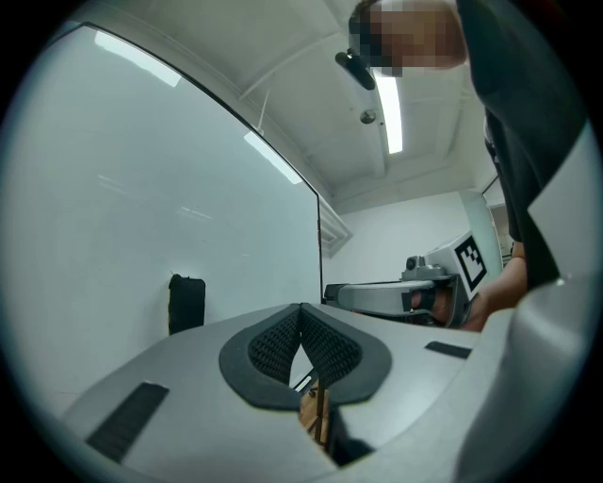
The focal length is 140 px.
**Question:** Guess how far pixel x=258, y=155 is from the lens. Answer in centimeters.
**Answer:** 42.9 centimeters

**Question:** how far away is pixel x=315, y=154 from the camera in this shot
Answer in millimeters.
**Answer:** 2543 millimeters

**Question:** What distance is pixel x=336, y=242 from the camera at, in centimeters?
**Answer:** 321.9 centimeters

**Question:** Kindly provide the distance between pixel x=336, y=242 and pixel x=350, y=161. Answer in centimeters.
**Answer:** 182.4 centimeters

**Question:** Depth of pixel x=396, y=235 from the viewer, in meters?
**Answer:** 2.520 meters

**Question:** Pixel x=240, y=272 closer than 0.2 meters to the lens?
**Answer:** no

